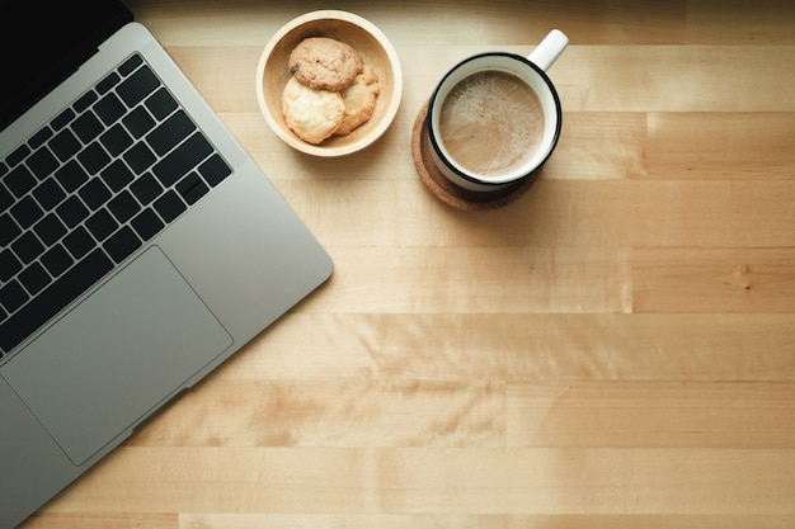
depth from camera for the keyboard key at x=182, y=159
Answer in centimetres. No need to be exact. Spell it out.
Seventy-four centimetres

Where along the depth axis is the round coaster at x=451, y=188, counting from the camera, in centimetres? No need to be exact. Spell it out.
Seventy-six centimetres

the depth at the white enamel mug at x=532, y=83, in centimetres? No need to be exact. Spell it out.
Seventy-three centimetres

Depth reading at the cookie at x=325, y=64, in centimetres? No need to be exact. Spell it out.
Seventy-three centimetres

